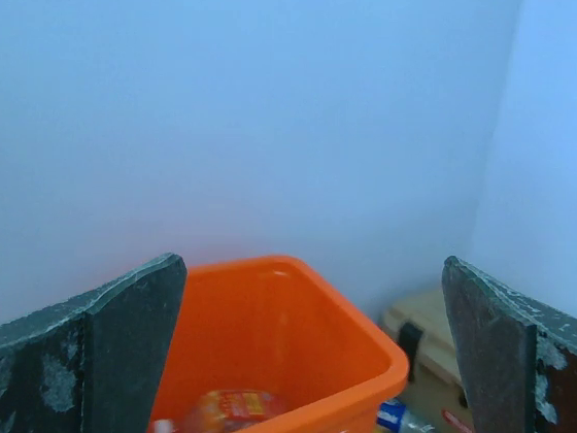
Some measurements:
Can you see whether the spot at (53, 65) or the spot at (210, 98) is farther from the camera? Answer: spot at (210, 98)
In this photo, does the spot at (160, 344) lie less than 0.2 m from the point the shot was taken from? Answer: Yes
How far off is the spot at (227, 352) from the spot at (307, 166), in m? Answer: 0.306
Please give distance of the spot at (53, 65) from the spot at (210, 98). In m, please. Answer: 0.179
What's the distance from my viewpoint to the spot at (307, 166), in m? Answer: 0.704
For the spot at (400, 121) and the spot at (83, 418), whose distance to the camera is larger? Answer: spot at (400, 121)
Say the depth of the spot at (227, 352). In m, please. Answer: 0.668
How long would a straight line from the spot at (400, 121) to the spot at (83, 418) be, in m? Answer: 0.739
